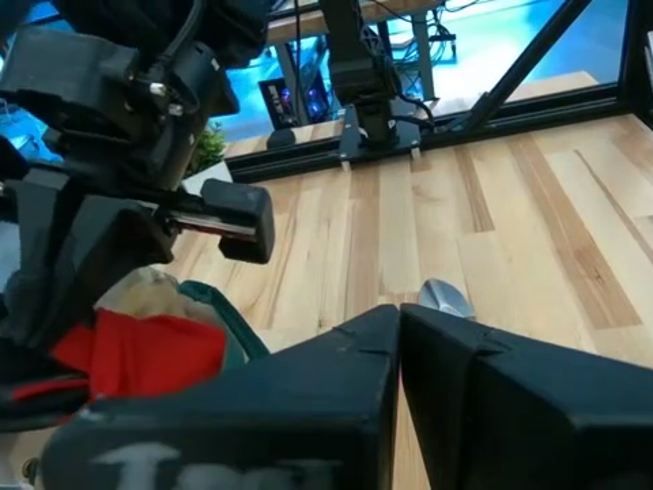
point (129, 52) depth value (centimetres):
19.8
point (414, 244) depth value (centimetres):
50.0
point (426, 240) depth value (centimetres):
49.8
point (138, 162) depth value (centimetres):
23.3
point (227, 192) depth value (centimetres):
22.6
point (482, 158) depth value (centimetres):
60.2
